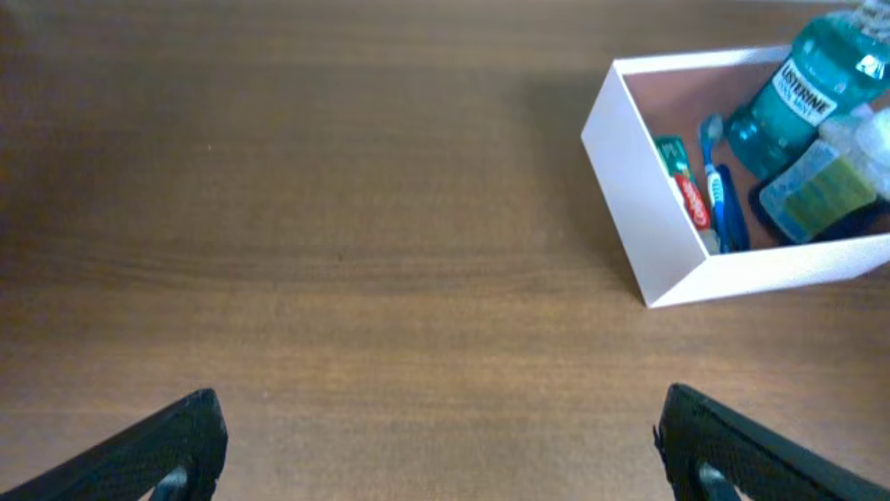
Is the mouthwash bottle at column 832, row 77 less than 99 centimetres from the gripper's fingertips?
Yes.
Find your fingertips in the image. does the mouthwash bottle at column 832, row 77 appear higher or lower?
Higher.
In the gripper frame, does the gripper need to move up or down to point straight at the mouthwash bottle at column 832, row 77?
Up.
